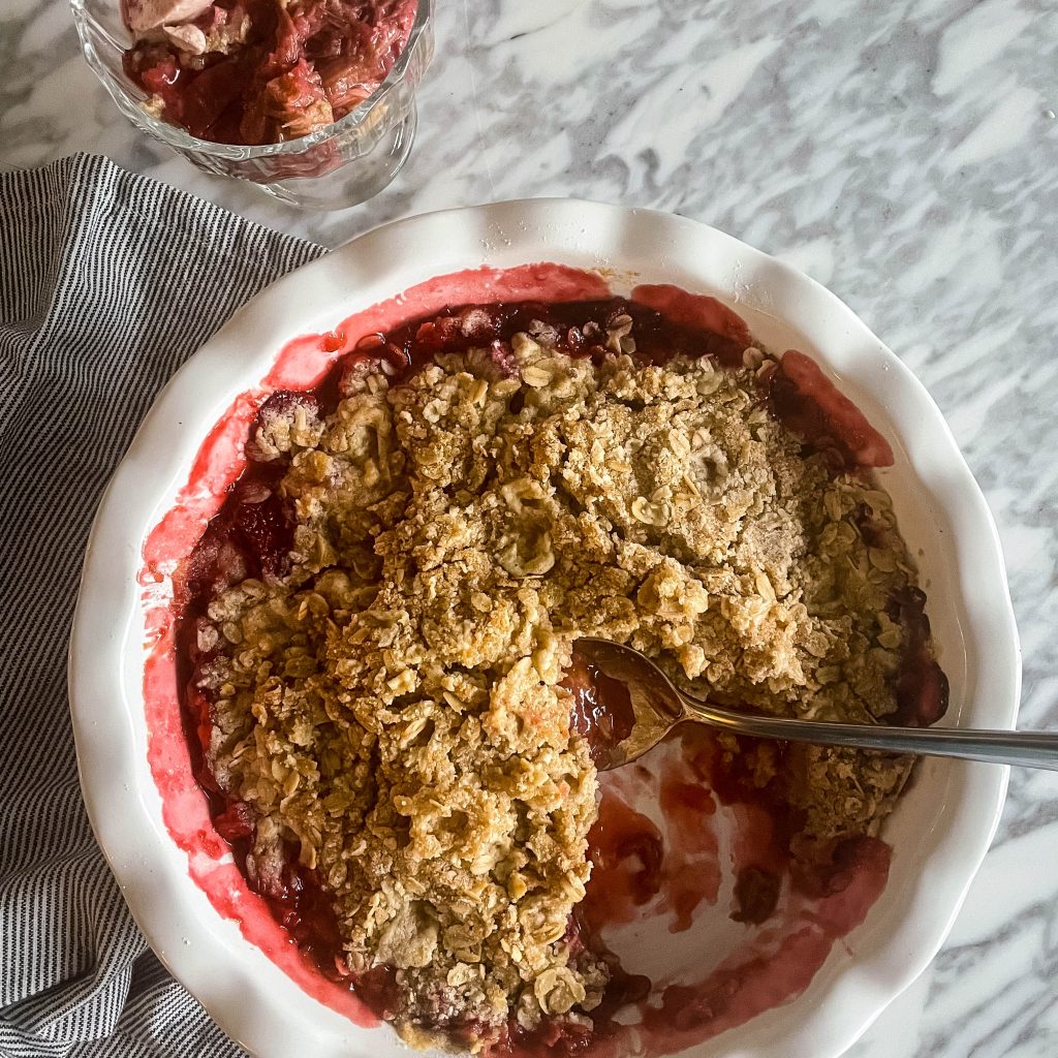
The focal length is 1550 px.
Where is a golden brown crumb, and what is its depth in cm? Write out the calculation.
Location: (490, 628)
Edge pixels: (252, 872), (786, 433)
Span in pixels = sqrt((786 - 252)^2 + (872 - 433)^2) = 691 px
True span ≈ 19.5 cm
Distance = focal length * true span / span in pixels = 1550 * 19.5 / 691 = 43.7 cm
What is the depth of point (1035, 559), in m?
0.51
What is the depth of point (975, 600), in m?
0.44
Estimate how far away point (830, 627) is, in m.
0.44
